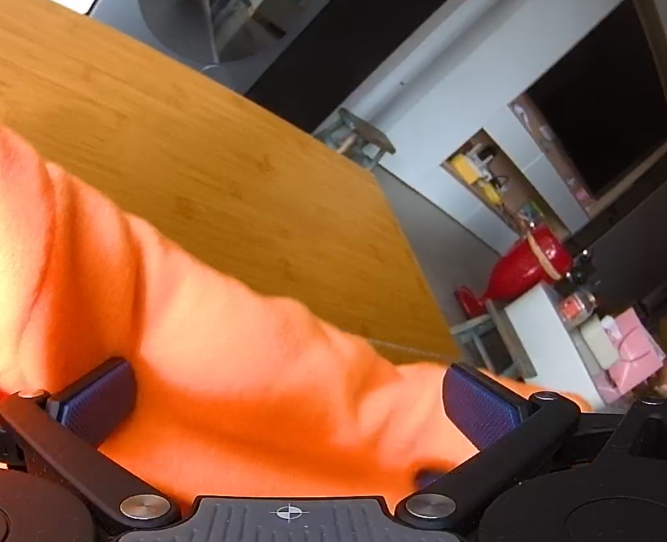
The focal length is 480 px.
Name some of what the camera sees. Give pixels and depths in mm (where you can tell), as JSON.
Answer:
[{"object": "table", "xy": [105, 79], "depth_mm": 308}, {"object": "orange sweatshirt", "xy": [220, 332]}]

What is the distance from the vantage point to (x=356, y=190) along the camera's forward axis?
1.790 ft

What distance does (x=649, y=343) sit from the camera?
6.642ft

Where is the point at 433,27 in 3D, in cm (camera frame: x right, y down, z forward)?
(52.2, -119.6, 213.4)

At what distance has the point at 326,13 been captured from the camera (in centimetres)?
148.4

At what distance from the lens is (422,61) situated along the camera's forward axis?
2290 mm

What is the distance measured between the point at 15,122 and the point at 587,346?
226.0 centimetres

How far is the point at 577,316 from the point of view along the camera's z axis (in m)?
1.93

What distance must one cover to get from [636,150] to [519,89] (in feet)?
5.81

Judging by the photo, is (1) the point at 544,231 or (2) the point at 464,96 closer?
(1) the point at 544,231

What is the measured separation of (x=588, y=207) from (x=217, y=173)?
14.392 feet

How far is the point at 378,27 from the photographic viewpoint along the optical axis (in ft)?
5.28

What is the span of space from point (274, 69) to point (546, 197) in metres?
2.84

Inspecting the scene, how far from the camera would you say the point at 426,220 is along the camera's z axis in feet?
9.40

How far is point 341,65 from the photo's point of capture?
66.84 inches

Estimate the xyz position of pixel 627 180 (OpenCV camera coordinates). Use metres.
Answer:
(2.790, -0.806, 3.854)

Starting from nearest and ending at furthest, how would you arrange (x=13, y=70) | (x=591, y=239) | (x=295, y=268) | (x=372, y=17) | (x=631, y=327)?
(x=13, y=70)
(x=295, y=268)
(x=372, y=17)
(x=631, y=327)
(x=591, y=239)

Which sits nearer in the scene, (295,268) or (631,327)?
(295,268)
